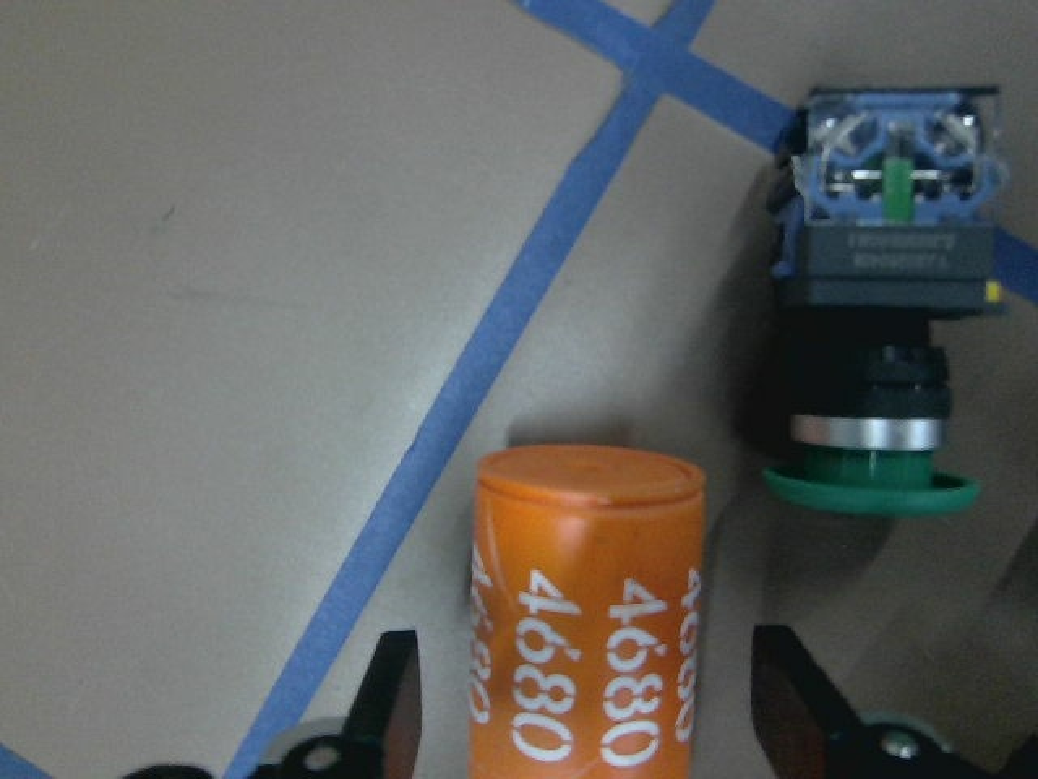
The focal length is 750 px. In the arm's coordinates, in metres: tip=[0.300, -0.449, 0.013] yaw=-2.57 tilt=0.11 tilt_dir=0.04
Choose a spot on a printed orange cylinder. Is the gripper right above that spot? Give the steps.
Printed orange cylinder: pixel (589, 531)
Spot straight below the gripper: (582, 662)
Gap right in the image ≈ 0.003 m
Gap up in the image ≈ 0.035 m
Image right, in the arm's axes = (cos(yaw), sin(yaw)) = (cos(-2.57), sin(-2.57)) = (-0.841, -0.541)
Image up, in the arm's axes = (-sin(yaw), cos(yaw)) = (0.541, -0.841)
Move = gap right × image right + gap up × image up = 0.003 × (-0.841, -0.541) + 0.035 × (0.541, -0.841) = (0.016, -0.031) m
Target = tip + move = (0.300, -0.449) + (0.016, -0.031) = (0.316, -0.480) m
Length of the move = √(0.016² + (-0.031)²) = 0.035 m
Lined up (within 0.02 m)? 0.035 ≥ 0.02, so no
